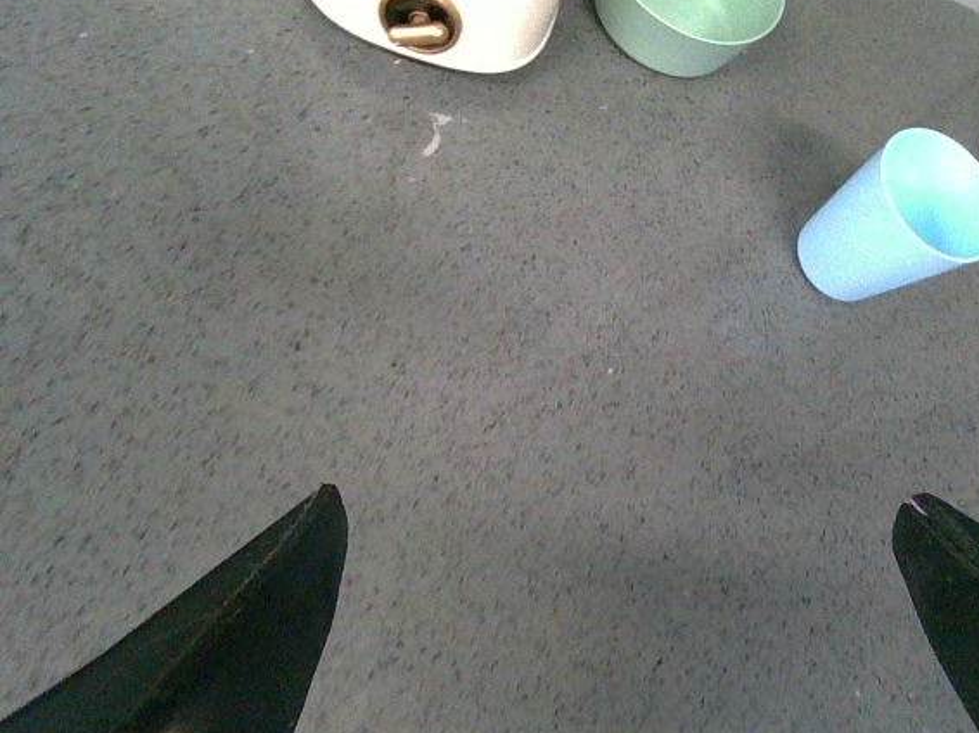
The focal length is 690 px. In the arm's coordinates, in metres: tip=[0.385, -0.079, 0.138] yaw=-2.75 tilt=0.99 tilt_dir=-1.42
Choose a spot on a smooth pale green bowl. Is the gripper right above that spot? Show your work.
Smooth pale green bowl: pixel (682, 6)
Spot straight below the gripper: (384, 616)
Error right in the picture ≈ 0.138 m
Error up in the picture ≈ 0.375 m
Picture right, in the arm's axes = (cos(yaw), sin(yaw)) = (cos(-2.75), sin(-2.75)) = (-0.924, -0.382)
Picture up, in the arm's axes = (-sin(yaw), cos(yaw)) = (0.382, -0.924)
Move = error right × picture right + error up × picture up = 0.138 × (-0.924, -0.382) + 0.375 × (0.382, -0.924) = (0.016, -0.399) m
New position = tip + move = (0.385, -0.079) + (0.016, -0.399) = (0.401, -0.478) m
Distance to move = √(0.016² + (-0.399)²) = 0.399 m
Lined up (within 0.02 m)? 0.399 ≥ 0.02, so no
